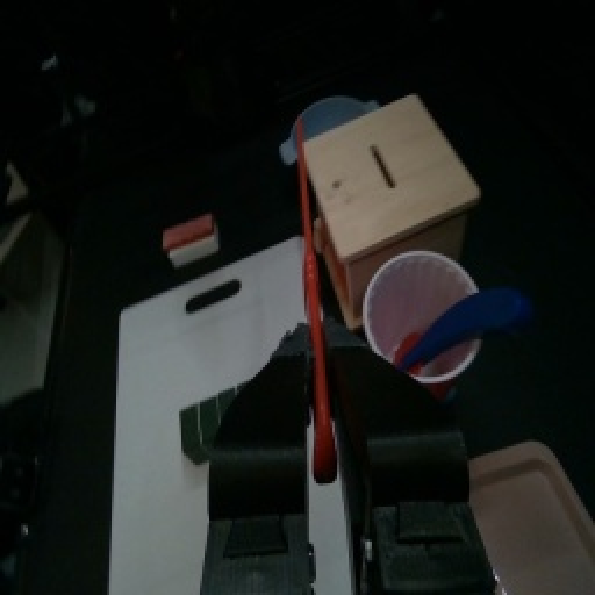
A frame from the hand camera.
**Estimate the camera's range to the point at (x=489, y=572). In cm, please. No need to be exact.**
6 cm

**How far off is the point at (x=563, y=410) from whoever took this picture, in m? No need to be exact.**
0.36 m

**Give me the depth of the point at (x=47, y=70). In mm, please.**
635 mm

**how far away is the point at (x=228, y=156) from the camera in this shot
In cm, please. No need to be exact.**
64 cm

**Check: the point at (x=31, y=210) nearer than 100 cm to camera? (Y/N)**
Y

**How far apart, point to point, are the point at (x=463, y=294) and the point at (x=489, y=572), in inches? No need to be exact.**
11 in

